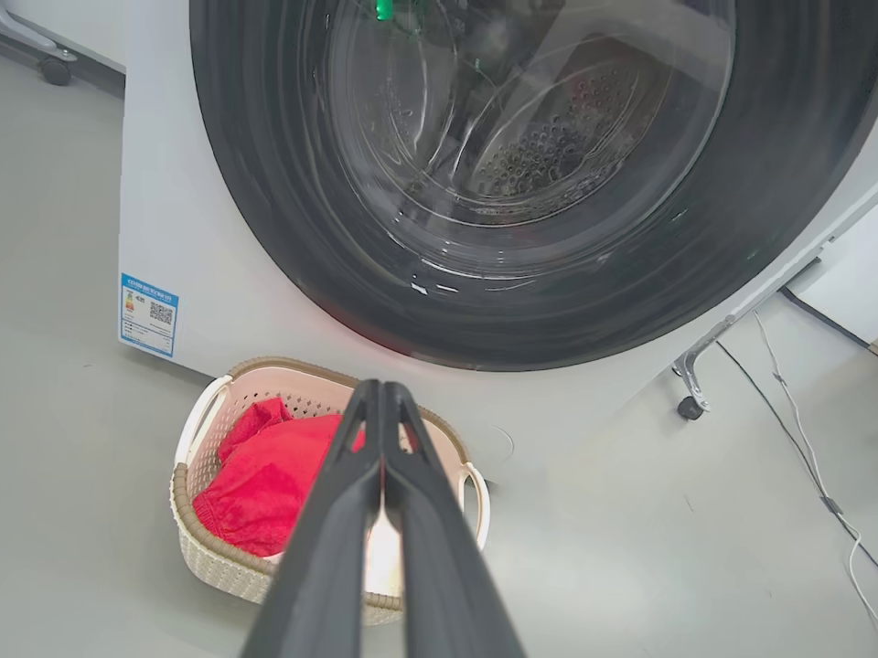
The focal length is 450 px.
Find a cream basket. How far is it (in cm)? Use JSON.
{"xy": [313, 389], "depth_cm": 49.1}
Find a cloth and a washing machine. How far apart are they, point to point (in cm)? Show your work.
Cloth: at (273, 451), depth ~ 41.9 cm
Washing machine: at (382, 243), depth ~ 40.7 cm
Gap across the image ~ 21.7 cm
Depth gap = 41.9 - 40.7 = 1.2 cm
Total distance = sqrt(gap across the image**2 + depth gap**2) = sqrt(21.7**2 + 1.2**2) = 21.7 cm
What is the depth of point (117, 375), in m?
0.508
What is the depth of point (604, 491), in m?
0.859
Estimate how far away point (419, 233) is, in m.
0.411
